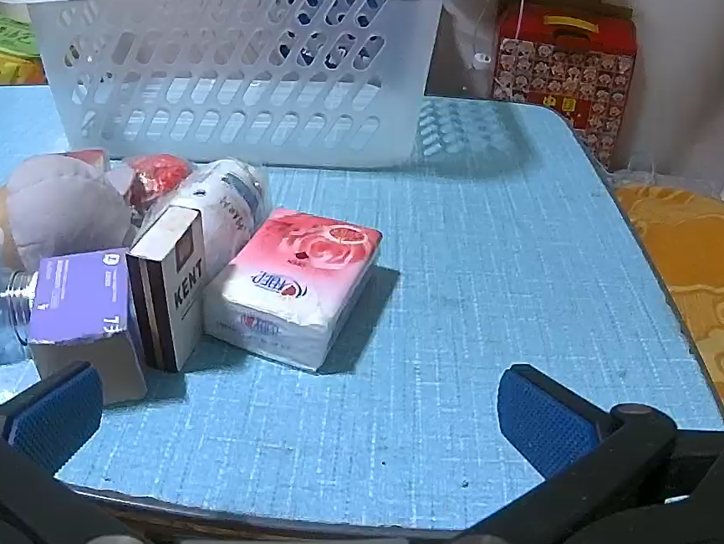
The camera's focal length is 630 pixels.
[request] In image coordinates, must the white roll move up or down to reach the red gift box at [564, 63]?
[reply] up
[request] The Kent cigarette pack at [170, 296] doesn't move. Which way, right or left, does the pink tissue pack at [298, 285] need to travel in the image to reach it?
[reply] left
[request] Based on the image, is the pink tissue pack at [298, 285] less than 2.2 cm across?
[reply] no
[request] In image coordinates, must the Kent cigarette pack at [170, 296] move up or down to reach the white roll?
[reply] up
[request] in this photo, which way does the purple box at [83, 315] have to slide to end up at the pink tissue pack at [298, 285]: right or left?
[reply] right
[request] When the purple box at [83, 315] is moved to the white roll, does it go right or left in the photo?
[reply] right
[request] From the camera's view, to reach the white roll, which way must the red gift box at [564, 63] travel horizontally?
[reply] left
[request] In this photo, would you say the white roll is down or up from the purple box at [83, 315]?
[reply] up
